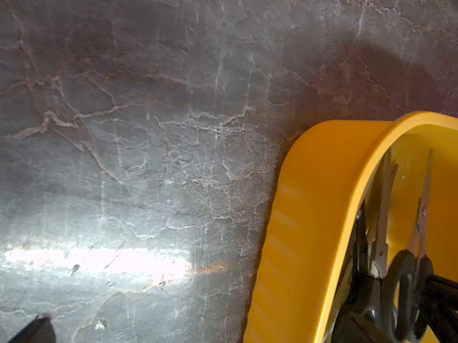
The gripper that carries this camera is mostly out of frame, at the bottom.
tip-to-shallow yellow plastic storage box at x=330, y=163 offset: right by 3 in / up by 1 in / forward by 3 in
